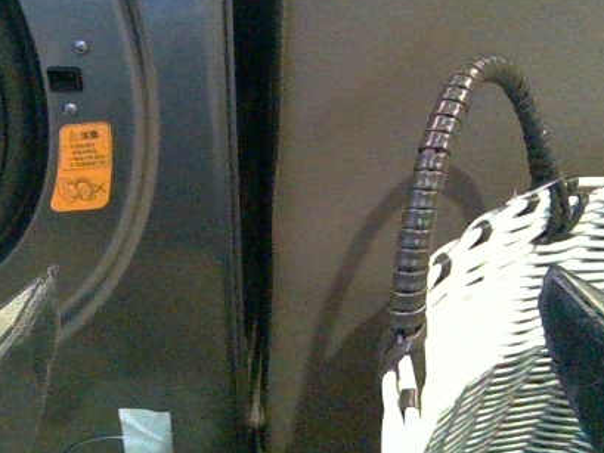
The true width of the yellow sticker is 3.3 cm.
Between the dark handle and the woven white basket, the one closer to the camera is the dark handle.
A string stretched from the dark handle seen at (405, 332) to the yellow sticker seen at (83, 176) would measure 21.3 cm.
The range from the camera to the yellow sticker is 34.7 cm.
